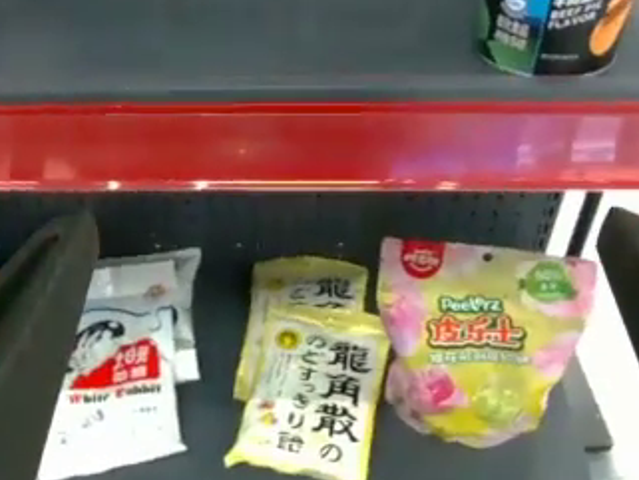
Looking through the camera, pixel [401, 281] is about 0.58 m away.
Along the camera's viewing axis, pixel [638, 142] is 0.32 m out.
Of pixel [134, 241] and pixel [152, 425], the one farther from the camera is pixel [134, 241].
